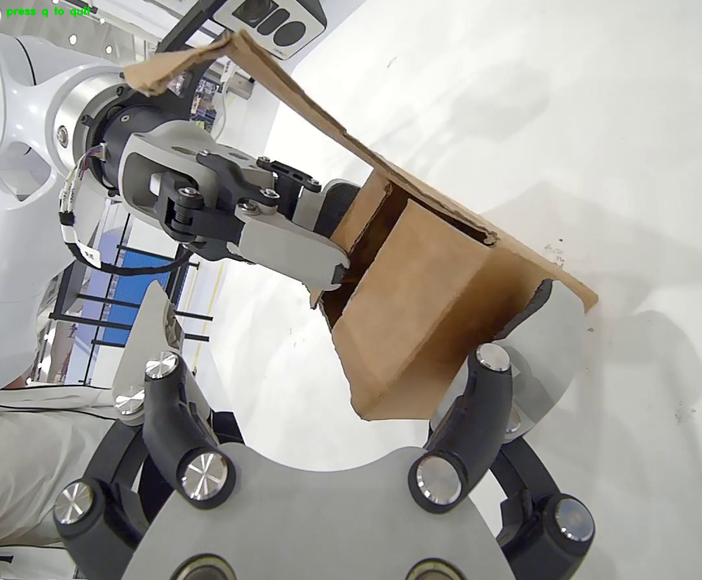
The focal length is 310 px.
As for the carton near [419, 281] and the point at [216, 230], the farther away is the point at [216, 230].
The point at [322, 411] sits 280 millimeters from the camera.
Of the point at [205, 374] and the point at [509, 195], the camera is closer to the point at [509, 195].
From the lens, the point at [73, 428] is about 658 millimeters away.
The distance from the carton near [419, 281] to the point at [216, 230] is 90 millimeters.
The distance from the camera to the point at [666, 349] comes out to 115 millimeters.
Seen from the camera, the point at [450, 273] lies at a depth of 103 millimeters.
